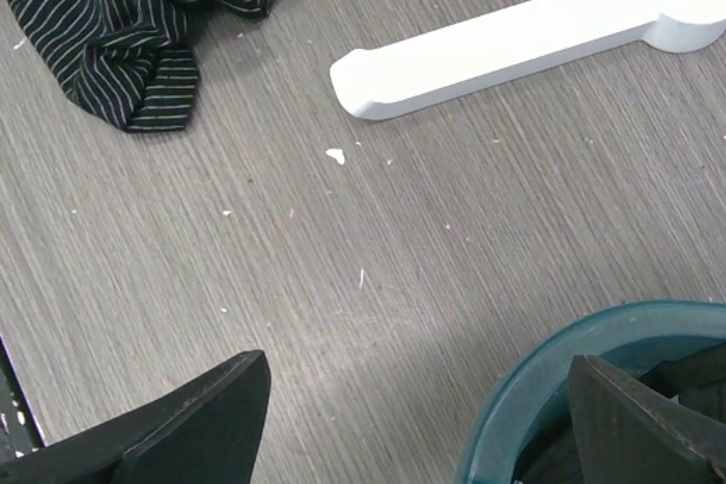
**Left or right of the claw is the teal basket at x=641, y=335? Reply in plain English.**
Right for the teal basket.

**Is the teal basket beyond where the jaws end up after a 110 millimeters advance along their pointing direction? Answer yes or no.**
no

